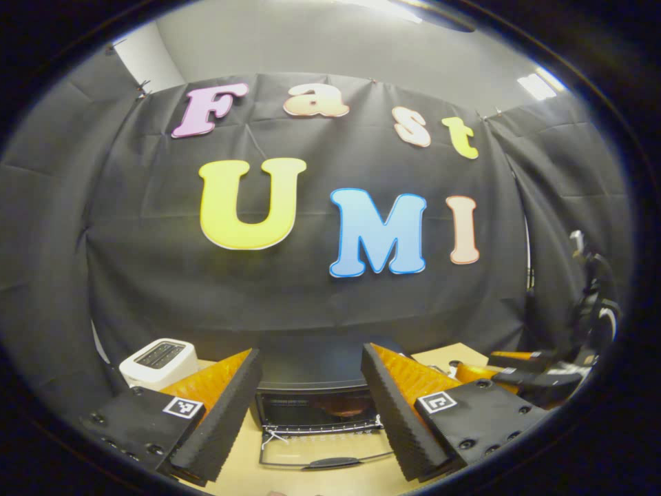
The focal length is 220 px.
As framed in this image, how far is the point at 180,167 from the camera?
1.988 feet

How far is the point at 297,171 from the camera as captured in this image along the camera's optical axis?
2.254 ft

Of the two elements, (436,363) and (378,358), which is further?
(436,363)

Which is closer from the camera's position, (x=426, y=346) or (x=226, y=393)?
(x=226, y=393)

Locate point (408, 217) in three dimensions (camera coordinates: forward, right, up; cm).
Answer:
(75.4, 28.4, 12.5)

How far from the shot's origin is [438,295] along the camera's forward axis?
776 mm

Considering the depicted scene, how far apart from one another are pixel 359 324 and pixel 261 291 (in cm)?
35.5

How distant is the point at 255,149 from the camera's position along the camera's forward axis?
66.9 centimetres

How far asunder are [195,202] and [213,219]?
100mm

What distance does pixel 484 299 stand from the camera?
32.78 inches

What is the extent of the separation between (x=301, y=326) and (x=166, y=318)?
19.31 inches

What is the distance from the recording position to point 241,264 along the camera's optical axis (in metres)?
0.642

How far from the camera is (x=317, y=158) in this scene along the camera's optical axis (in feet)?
2.324

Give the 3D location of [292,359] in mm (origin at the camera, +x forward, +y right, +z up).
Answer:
(429, -77, -282)

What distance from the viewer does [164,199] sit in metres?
0.589

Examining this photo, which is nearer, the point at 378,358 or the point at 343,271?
the point at 378,358

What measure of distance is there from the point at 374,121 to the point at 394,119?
10.5cm

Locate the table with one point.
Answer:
[290, 479]
